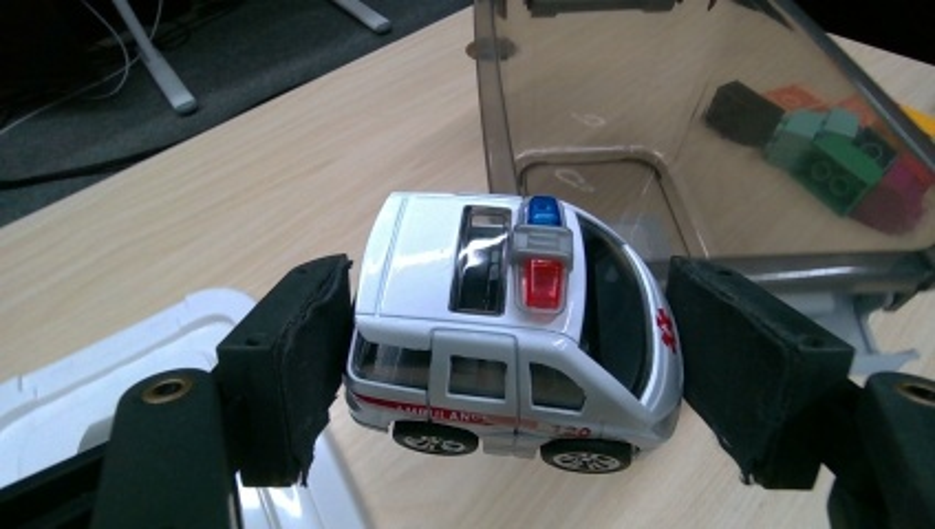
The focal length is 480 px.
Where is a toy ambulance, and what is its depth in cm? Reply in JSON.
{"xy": [512, 331], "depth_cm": 7.6}
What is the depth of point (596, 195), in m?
0.35
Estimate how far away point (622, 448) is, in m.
0.09
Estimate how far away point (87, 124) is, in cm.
151.7
